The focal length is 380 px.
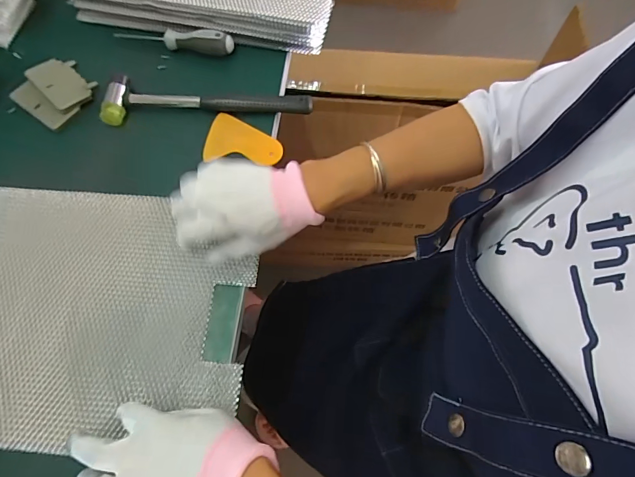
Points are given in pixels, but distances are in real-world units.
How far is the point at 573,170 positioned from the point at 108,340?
416 millimetres

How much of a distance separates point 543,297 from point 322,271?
2.800ft

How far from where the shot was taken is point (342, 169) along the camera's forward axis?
35.0 cm

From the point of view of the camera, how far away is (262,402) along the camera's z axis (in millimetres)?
552

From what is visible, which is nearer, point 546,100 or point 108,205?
point 546,100

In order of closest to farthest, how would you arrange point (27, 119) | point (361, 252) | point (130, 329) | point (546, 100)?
point (546, 100) < point (130, 329) < point (27, 119) < point (361, 252)

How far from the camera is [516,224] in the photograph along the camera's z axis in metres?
0.264

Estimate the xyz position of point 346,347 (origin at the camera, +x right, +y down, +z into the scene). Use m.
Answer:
(0.039, 0.148, 0.513)

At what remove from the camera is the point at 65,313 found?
0.381 metres

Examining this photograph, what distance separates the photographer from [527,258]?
0.232 m

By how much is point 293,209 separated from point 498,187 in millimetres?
168

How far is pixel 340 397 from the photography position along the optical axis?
50.6 cm

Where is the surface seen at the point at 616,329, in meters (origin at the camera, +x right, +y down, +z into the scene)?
(0.144, 0.044, 0.182)

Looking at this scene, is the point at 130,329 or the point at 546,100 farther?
the point at 130,329

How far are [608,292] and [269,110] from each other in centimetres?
37.6

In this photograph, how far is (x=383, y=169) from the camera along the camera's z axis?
1.132ft

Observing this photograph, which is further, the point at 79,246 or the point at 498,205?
the point at 79,246

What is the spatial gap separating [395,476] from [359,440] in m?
0.057

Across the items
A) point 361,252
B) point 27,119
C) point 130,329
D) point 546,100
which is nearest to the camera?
point 546,100

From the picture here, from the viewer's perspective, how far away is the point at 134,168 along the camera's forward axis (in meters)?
0.480

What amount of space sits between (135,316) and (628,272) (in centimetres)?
39.1

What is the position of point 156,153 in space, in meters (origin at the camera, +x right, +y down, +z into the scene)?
(-0.203, -0.108, 0.478)

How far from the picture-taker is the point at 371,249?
99.4 cm
